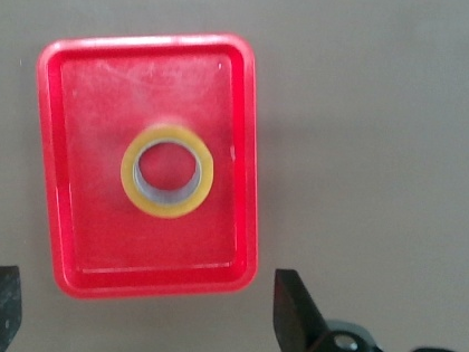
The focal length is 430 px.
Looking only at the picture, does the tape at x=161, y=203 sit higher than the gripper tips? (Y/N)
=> Y
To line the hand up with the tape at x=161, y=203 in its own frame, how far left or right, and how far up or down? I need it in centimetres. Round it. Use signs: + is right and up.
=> [-1, -8]
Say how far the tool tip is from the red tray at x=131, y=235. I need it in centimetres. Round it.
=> 43
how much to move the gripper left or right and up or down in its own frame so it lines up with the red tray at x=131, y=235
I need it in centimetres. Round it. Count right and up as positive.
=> [-5, -14]
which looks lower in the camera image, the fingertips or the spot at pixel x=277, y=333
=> the spot at pixel x=277, y=333
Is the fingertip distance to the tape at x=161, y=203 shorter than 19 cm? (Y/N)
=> N
